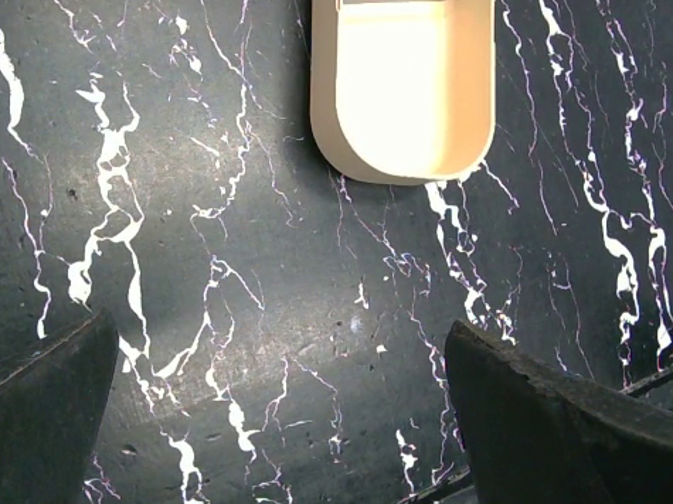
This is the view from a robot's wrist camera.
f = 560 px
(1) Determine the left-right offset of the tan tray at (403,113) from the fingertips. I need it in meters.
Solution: 0.073 right
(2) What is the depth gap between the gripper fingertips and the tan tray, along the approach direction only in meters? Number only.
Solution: 0.205
